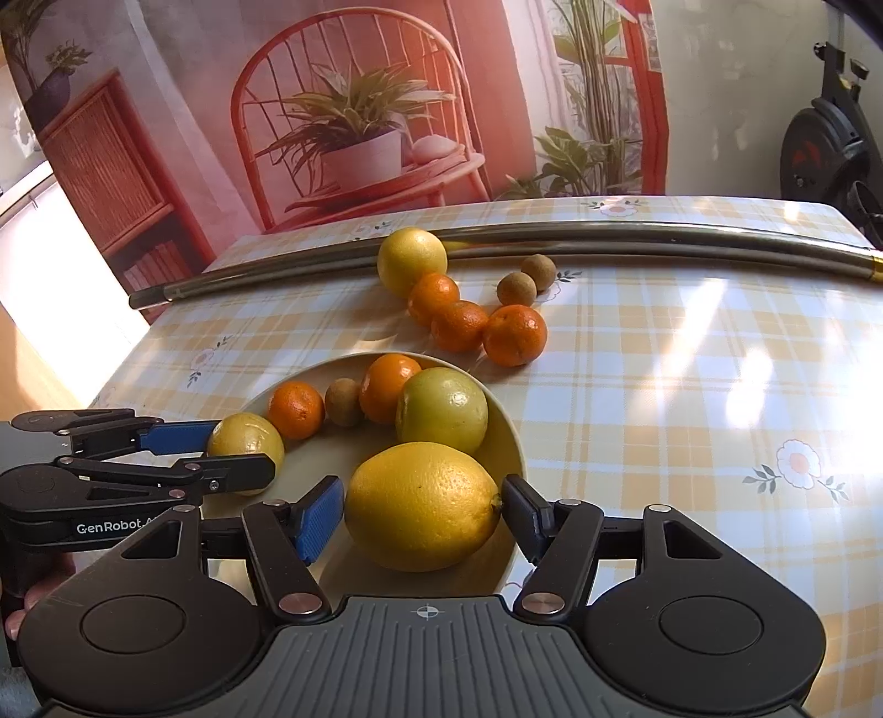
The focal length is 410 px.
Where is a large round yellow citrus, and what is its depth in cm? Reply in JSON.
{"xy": [421, 507], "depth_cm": 12.0}
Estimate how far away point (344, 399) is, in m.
0.239
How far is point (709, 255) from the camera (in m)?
0.261
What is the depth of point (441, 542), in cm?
11.9
